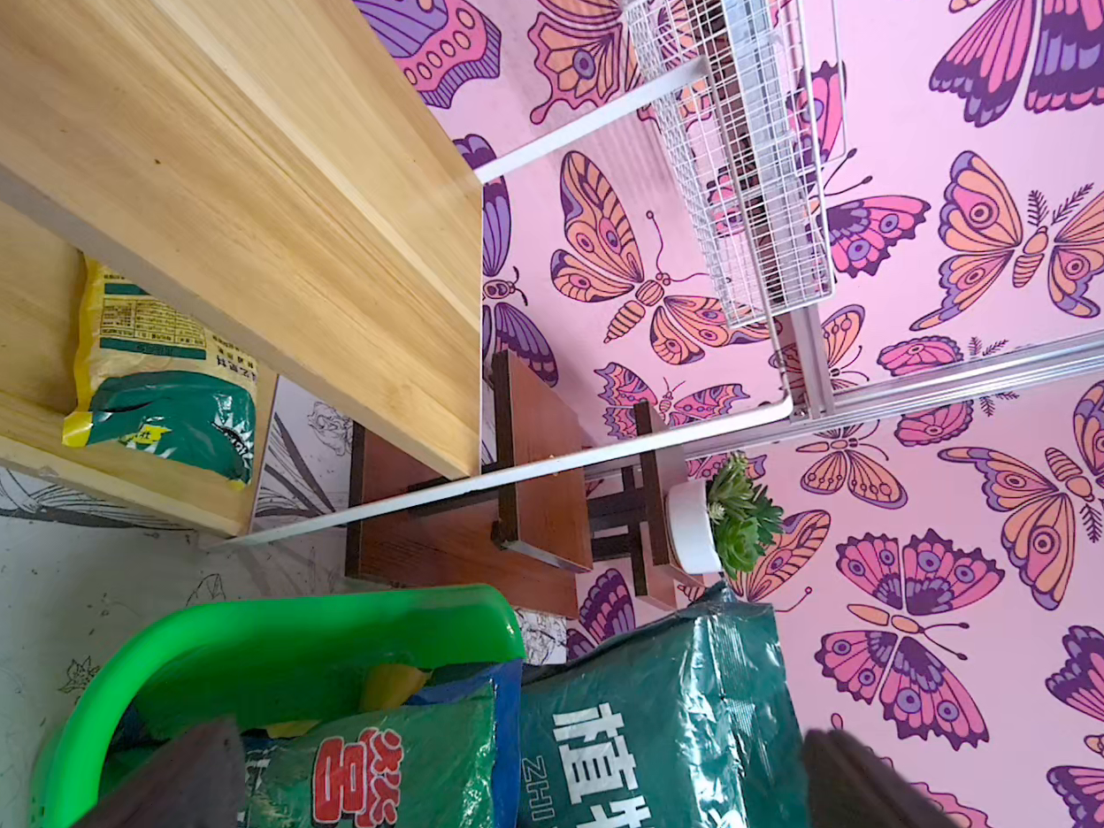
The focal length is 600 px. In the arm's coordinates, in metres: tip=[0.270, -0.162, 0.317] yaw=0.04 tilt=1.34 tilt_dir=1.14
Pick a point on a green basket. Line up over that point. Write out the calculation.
Green basket: at (210, 644)
Spot straight below the gripper: (126, 784)
Error right in the picture ≈ 0.093 m
Error up in the picture ≈ 0.063 m
Picture right, in the arm's axes = (cos(yaw), sin(yaw)) = (cos(0.04), sin(0.04)) = (0.999, 0.040)
Picture up, in the arm's axes = (-sin(yaw), cos(yaw)) = (-0.040, 0.999)
Move = error right × picture right + error up × picture up = 0.093 × (0.999, 0.040) + 0.063 × (-0.040, 0.999) = (0.090, 0.067) m
New position = tip + move = (0.270, -0.162) + (0.090, 0.067) = (0.360, -0.095) m
Distance to move = √(0.090² + 0.067²) = 0.112 m
Lined up before moving (within 0.02 m)? 0.112 ≥ 0.02, so no
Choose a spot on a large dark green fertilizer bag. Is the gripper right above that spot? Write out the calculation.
Large dark green fertilizer bag: at (664, 792)
Spot straight below the gripper: (126, 784)
Error right in the picture ≈ 0.188 m
Error up in the picture ≈ 0.005 m
Picture right, in the arm's axes = (cos(yaw), sin(yaw)) = (cos(0.04), sin(0.04)) = (0.999, 0.040)
Picture up, in the arm's axes = (-sin(yaw), cos(yaw)) = (-0.040, 0.999)
Move = error right × picture right + error up × picture up = 0.188 × (0.999, 0.040) + 0.005 × (-0.040, 0.999) = (0.188, 0.013) m
New position = tip + move = (0.270, -0.162) + (0.188, 0.013) = (0.458, -0.149) m
Distance to move = √(0.188² + 0.013²) = 0.188 m
Lined up (within 0.02 m)? 0.188 ≥ 0.02, so no
